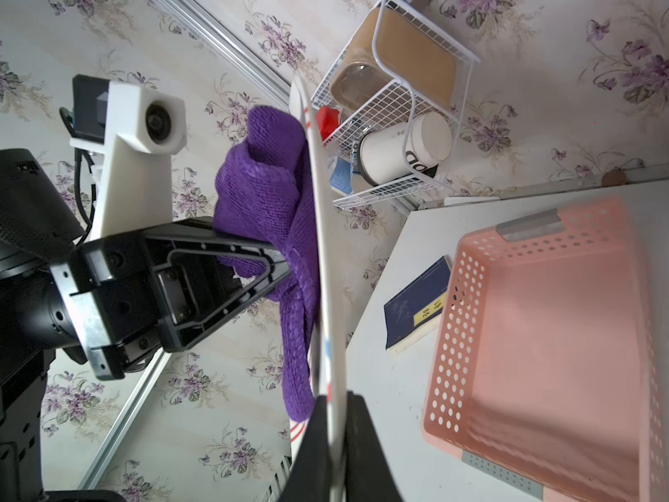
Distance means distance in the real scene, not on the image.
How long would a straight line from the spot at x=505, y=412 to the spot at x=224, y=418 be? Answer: About 24 inches, straight-line.
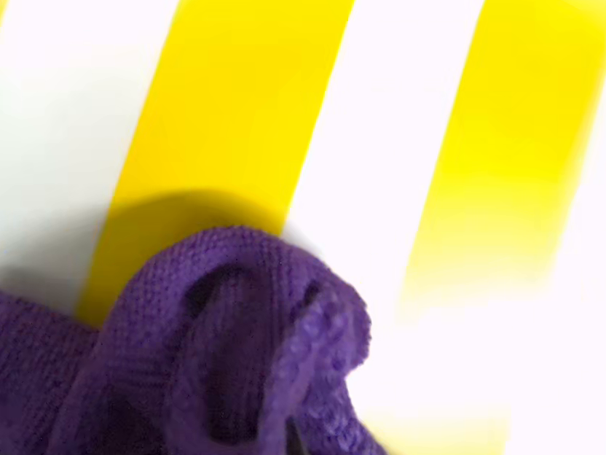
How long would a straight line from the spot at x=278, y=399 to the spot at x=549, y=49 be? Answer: About 4 inches, straight-line.
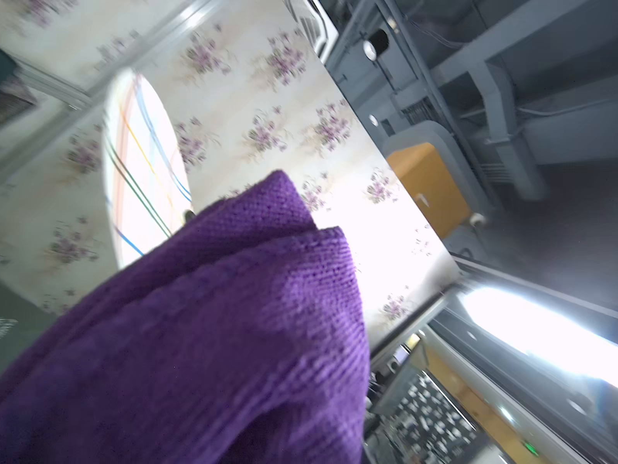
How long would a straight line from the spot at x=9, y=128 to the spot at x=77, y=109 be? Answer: About 5 inches, straight-line.
